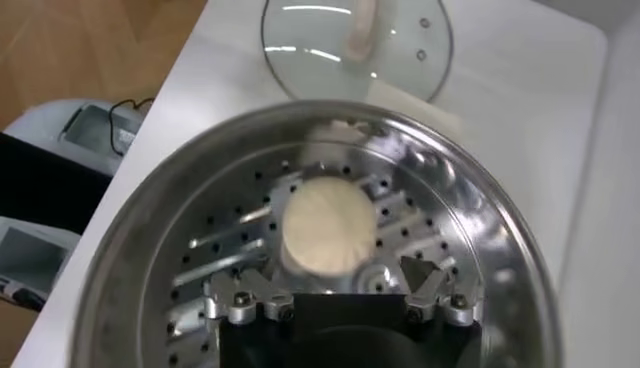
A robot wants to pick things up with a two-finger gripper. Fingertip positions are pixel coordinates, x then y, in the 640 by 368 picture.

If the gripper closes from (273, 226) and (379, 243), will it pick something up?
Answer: Yes

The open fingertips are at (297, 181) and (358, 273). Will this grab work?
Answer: Yes

